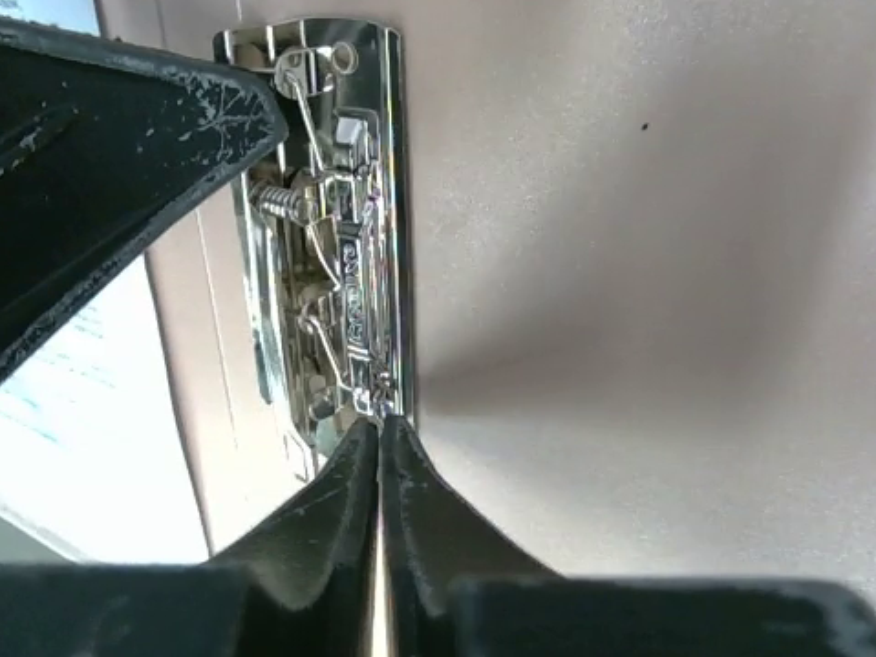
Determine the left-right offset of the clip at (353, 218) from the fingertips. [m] left by 0.005
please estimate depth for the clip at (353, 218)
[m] 0.135
